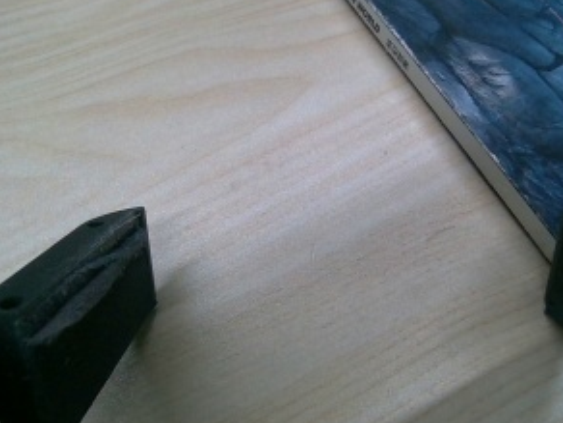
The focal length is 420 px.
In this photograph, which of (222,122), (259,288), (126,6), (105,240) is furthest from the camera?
(126,6)

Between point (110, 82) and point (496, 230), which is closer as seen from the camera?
point (496, 230)

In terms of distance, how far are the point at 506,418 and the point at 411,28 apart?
0.104 metres

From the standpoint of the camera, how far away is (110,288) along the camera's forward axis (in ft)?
0.229

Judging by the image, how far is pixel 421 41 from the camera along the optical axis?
0.388ft

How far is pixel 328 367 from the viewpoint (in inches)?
3.53

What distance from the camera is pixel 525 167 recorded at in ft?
0.322

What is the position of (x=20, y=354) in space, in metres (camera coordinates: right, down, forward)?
(-0.032, 0.018, 0.054)

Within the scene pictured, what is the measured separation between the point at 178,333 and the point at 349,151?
0.063m

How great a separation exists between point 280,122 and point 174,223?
4.0 cm

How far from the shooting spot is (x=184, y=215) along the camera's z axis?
109mm

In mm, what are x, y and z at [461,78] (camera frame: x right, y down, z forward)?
(50, -37, 111)

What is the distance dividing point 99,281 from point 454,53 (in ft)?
0.352

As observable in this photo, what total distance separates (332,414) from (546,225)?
0.064 metres

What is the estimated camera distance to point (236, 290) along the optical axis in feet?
0.325

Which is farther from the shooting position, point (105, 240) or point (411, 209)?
point (411, 209)

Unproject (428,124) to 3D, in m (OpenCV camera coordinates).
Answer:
(0.042, -0.025, 0.115)

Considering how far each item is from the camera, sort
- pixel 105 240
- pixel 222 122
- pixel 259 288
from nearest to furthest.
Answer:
1. pixel 105 240
2. pixel 259 288
3. pixel 222 122

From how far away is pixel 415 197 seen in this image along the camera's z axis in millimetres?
106

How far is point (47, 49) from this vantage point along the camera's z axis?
0.453ft

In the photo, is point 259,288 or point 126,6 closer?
point 259,288

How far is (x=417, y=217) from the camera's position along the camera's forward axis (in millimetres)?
103

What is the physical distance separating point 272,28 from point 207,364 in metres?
0.104
